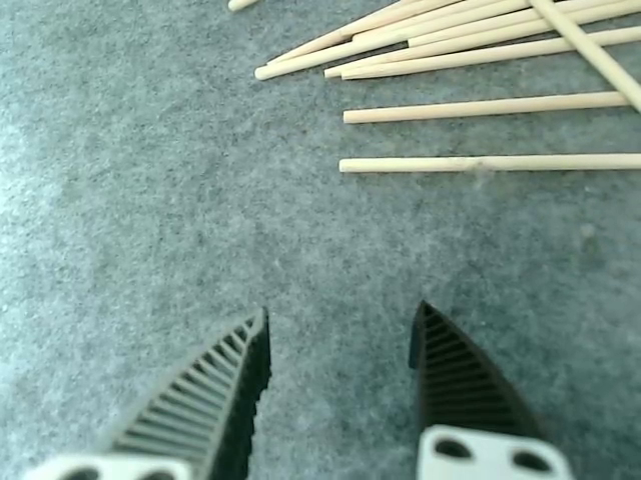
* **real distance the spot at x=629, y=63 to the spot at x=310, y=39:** 13 centimetres.
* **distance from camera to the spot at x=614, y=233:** 16 centimetres.
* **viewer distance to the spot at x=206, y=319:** 17 centimetres.
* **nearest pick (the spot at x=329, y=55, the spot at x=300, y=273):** The spot at x=300, y=273.
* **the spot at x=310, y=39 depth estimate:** 22 centimetres.
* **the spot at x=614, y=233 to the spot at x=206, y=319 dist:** 15 centimetres.
